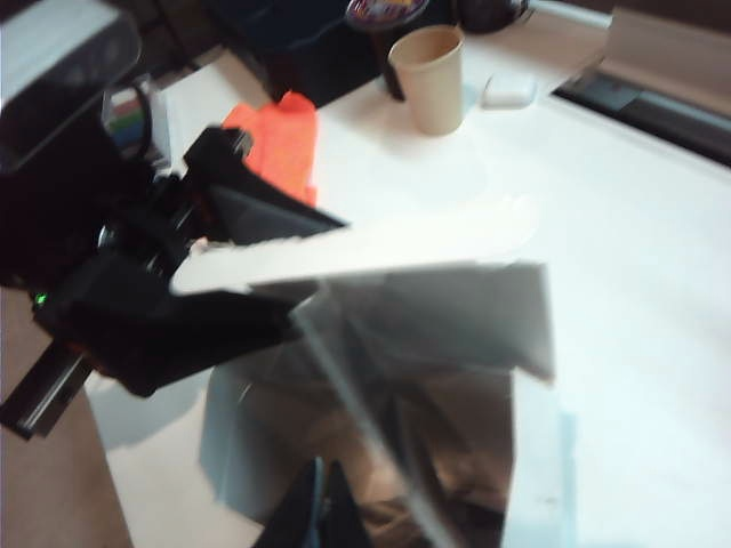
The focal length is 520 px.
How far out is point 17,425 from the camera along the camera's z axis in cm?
17.8

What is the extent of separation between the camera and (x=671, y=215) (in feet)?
1.42

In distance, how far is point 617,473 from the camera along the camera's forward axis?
0.32 metres

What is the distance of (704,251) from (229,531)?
1.336ft

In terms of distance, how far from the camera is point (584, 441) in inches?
13.27

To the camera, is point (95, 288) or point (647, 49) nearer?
point (95, 288)

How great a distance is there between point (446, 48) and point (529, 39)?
175 millimetres

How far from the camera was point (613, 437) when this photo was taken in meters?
0.33

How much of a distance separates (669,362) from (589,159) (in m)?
0.22

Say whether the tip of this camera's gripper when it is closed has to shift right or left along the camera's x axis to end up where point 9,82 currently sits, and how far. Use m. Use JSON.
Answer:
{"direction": "left", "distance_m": 0.092}

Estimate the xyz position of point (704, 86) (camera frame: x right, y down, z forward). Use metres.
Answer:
(0.329, -0.185, 0.516)

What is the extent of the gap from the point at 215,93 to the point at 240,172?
2.081ft

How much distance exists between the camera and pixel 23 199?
0.19 meters

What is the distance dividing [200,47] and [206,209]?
283.2 centimetres

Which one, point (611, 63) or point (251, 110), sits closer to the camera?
point (611, 63)

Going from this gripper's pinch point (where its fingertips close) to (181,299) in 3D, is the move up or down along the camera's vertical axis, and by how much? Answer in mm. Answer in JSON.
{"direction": "up", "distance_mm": 27}

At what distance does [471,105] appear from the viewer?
0.60 meters

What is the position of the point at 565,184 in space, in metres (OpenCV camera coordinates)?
(0.181, -0.082, 0.486)

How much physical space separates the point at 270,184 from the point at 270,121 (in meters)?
0.48

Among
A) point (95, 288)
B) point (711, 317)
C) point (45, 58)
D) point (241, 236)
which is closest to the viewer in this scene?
point (45, 58)

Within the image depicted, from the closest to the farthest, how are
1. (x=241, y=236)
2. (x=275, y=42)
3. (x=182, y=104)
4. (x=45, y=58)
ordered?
(x=45, y=58), (x=241, y=236), (x=275, y=42), (x=182, y=104)

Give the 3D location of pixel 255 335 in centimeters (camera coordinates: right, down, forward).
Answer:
(-4.4, 2.3, 19.4)

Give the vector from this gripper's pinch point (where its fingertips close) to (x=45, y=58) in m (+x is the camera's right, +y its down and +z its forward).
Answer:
(-0.086, -0.099, 0.055)

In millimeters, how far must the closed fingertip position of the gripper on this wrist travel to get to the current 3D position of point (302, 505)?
13

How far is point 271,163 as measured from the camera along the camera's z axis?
2.025ft

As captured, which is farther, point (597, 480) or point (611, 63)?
point (611, 63)

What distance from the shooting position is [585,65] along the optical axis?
0.60 m
